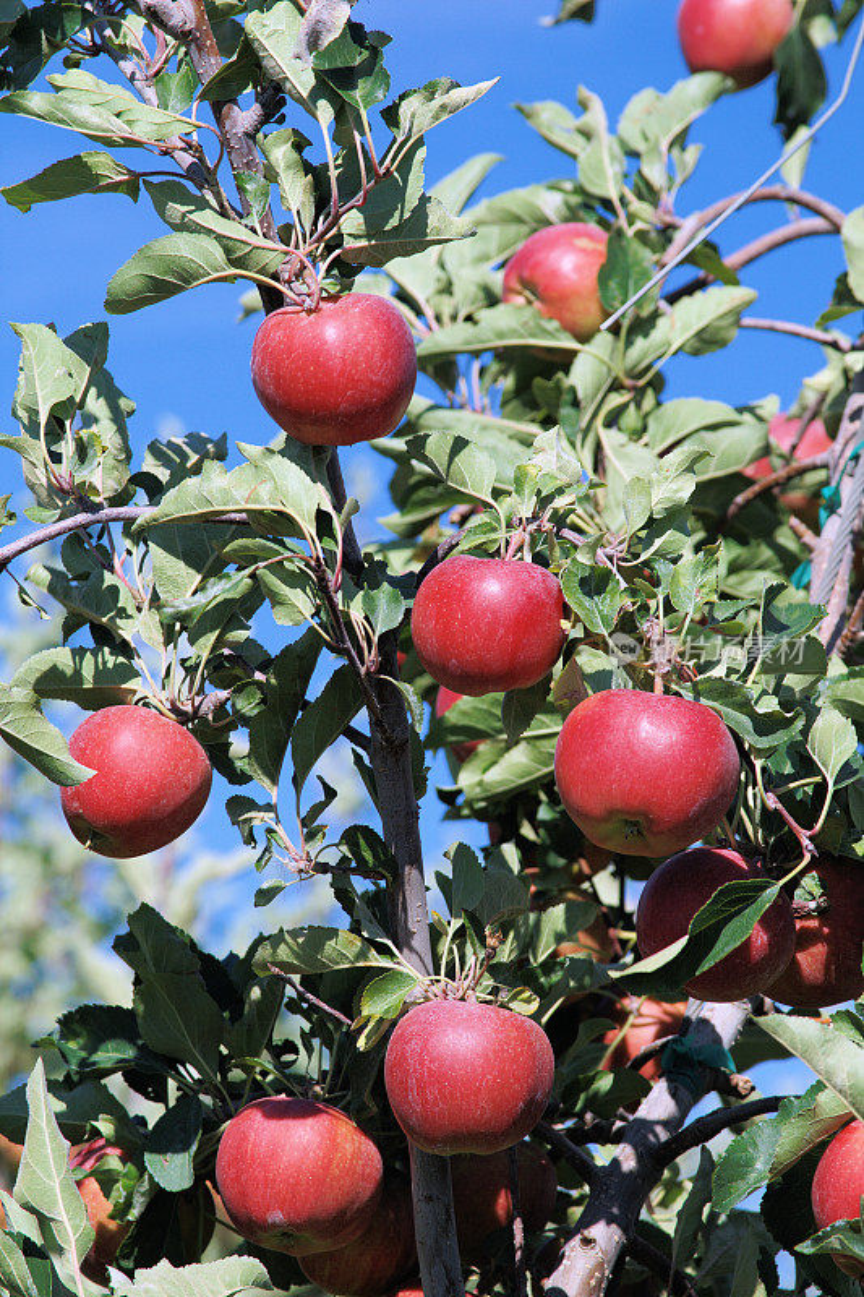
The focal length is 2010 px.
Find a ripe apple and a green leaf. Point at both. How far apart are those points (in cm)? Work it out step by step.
Ripe apple: at (644, 770), depth ≈ 81.8 cm
Green leaf: at (51, 1177), depth ≈ 83.5 cm
Offset in the image plane ≈ 29.7 cm
Depth offset = 83.5 - 81.8 = 1.7 cm
Total distance = √(offset in the image plane² + depth offset²) = √(29.7² + 1.7²) = 29.7 cm
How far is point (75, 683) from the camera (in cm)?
90.6
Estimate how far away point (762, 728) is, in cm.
86.0
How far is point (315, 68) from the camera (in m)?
0.816
